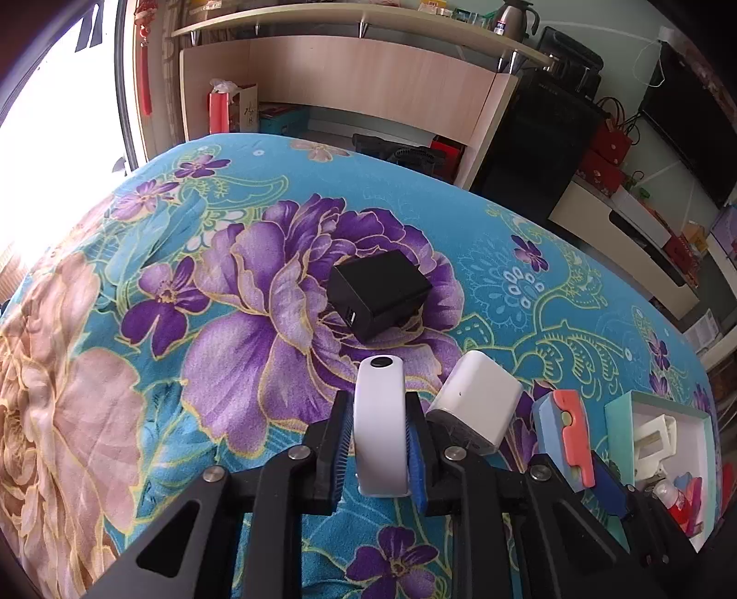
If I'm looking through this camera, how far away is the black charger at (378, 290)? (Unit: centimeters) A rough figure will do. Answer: approximately 15 cm
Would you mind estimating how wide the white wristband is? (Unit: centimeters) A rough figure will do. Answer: approximately 2 cm
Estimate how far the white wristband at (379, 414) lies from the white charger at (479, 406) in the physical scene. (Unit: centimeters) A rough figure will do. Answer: approximately 6 cm
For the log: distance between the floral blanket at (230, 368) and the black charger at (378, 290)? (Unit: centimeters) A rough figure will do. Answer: approximately 9 cm
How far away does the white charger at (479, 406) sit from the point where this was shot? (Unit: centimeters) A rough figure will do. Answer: approximately 13 cm
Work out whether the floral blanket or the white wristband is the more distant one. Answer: the floral blanket
